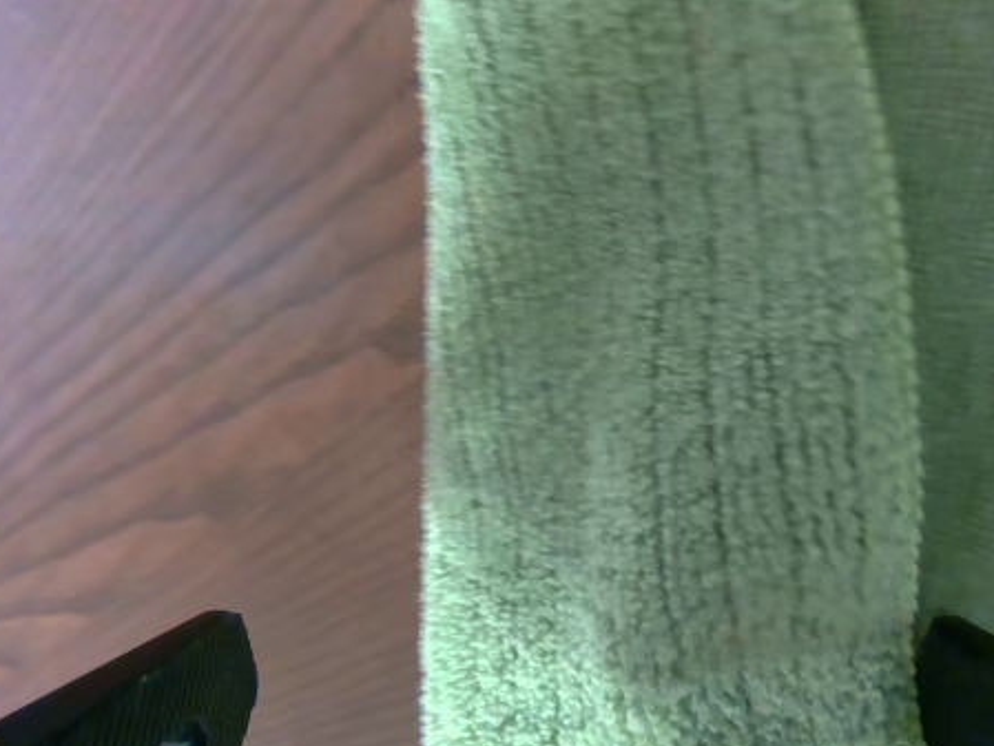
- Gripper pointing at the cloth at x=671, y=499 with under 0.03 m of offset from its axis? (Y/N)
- Y
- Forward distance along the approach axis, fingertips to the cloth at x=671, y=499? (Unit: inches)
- Approximately 0.6 in.
